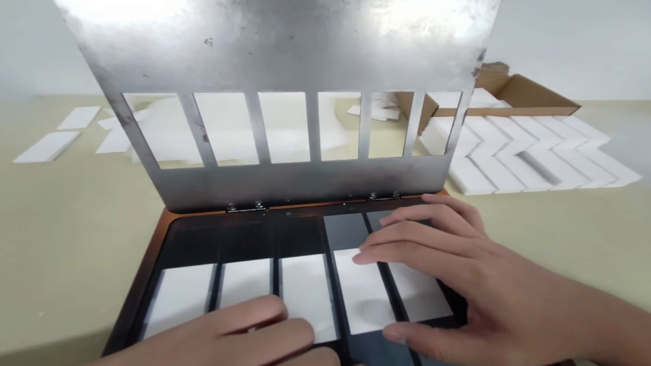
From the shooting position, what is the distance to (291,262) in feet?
0.639

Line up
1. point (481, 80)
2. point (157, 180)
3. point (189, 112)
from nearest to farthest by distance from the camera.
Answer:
point (189, 112) < point (157, 180) < point (481, 80)

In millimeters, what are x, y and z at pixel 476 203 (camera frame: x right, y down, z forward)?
(185, 33, 265)

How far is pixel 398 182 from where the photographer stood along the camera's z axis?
23.5 cm

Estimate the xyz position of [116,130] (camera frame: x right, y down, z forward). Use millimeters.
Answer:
(-303, -101, 335)

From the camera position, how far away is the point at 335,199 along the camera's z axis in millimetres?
238

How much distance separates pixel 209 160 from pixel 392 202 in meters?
0.191

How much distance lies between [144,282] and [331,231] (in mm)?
159

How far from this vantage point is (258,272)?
0.188m

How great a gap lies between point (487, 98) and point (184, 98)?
513 millimetres

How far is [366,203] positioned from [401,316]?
0.426ft

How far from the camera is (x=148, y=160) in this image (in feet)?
0.618

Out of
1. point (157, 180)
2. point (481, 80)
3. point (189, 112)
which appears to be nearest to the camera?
point (189, 112)

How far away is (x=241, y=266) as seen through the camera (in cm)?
19.1

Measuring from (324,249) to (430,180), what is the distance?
14.9 cm

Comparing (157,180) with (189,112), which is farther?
(157,180)

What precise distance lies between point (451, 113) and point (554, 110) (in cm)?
17.4

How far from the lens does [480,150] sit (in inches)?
12.52

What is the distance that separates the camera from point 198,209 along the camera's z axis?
0.726 feet

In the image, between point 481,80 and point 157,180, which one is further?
point 481,80

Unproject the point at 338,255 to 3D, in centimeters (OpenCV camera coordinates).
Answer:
(1.2, 8.6, 20.1)

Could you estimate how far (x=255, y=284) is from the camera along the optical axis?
181 millimetres
